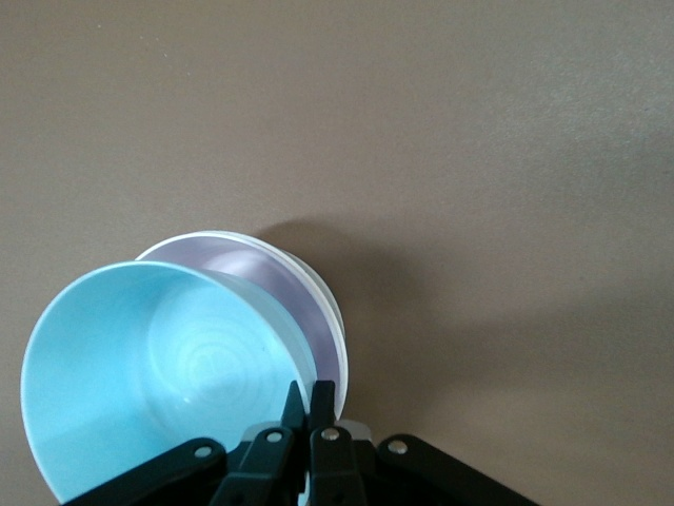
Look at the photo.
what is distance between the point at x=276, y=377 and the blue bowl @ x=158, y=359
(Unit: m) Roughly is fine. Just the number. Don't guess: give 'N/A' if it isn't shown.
0.05
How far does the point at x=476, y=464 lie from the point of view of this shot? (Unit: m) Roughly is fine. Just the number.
0.21
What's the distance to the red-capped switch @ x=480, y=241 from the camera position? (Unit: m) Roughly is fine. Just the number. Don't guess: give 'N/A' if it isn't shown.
N/A
